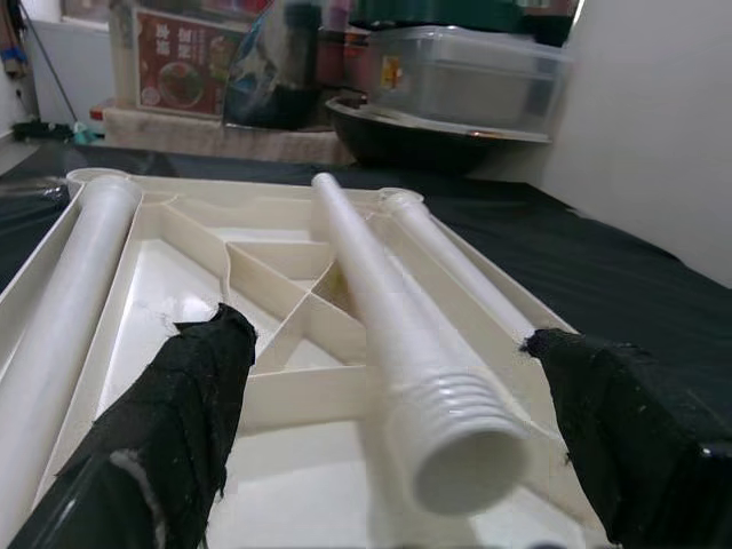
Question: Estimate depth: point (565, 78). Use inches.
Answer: 32.0 inches

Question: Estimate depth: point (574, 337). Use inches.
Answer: 3.7 inches

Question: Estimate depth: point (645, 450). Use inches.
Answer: 2.7 inches

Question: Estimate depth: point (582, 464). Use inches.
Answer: 3.4 inches

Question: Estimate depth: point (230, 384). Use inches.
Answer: 3.4 inches

